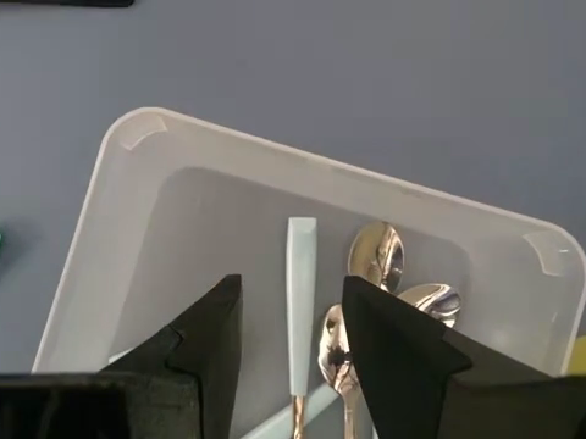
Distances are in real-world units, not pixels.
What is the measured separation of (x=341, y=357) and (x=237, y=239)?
8.1 centimetres

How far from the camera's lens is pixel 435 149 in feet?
0.72

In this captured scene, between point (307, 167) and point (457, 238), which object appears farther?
point (457, 238)

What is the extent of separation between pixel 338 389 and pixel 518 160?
0.15 meters

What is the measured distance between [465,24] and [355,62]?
6.3 centimetres

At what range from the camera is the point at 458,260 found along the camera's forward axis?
214mm

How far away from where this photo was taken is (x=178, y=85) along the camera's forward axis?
211mm

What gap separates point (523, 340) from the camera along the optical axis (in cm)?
21.6

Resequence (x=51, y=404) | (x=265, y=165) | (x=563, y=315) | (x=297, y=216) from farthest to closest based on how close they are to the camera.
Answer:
(x=297, y=216)
(x=265, y=165)
(x=563, y=315)
(x=51, y=404)

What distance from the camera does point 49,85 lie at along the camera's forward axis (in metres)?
0.21

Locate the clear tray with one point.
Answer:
(109, 221)

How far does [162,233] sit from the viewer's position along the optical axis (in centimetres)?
20.5

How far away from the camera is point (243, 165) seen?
195mm

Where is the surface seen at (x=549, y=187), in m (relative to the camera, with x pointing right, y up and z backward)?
(0.136, 0.017, -0.221)

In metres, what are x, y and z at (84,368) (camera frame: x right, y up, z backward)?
(-0.110, -0.079, -0.198)

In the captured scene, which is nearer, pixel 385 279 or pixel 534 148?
pixel 385 279

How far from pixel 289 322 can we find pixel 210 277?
4.8 cm

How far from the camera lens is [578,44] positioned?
0.743 feet
